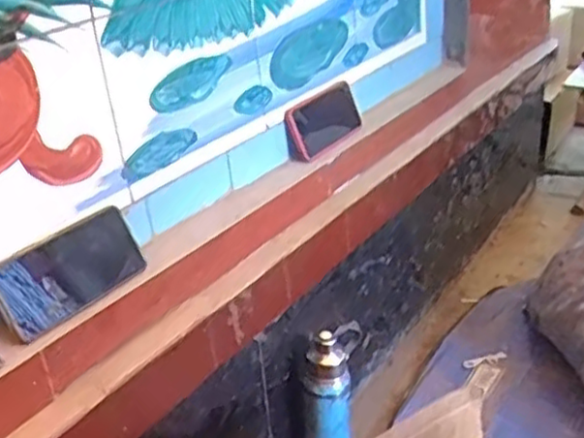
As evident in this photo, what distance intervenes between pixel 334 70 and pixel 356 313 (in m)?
0.405

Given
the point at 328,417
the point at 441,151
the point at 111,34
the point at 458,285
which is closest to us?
the point at 111,34

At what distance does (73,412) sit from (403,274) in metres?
0.713

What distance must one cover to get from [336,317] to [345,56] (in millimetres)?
402

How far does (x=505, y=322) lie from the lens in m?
1.343

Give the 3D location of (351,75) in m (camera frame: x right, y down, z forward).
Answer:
(0.083, -0.202, 1.008)

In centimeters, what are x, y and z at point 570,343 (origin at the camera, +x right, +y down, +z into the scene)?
(45.0, 20.1, 115.7)

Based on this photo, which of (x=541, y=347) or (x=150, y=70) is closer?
(x=150, y=70)

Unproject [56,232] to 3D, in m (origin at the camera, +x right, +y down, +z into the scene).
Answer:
(-0.228, 0.013, 0.693)

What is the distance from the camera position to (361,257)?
1114 mm

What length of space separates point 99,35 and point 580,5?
1.109 metres

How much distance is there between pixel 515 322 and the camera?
1334 mm

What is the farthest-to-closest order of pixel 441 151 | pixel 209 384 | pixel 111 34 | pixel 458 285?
1. pixel 458 285
2. pixel 441 151
3. pixel 209 384
4. pixel 111 34

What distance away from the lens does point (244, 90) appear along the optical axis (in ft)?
2.846

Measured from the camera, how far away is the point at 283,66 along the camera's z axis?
2.971 feet

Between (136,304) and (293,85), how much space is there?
1.184ft

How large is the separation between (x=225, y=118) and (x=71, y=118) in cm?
22.2

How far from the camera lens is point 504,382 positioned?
3.923 feet

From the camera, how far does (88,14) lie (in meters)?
0.663

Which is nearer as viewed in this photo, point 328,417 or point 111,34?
point 111,34

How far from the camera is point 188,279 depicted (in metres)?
0.789

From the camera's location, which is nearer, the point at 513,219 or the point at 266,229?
the point at 266,229

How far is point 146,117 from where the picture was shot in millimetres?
758
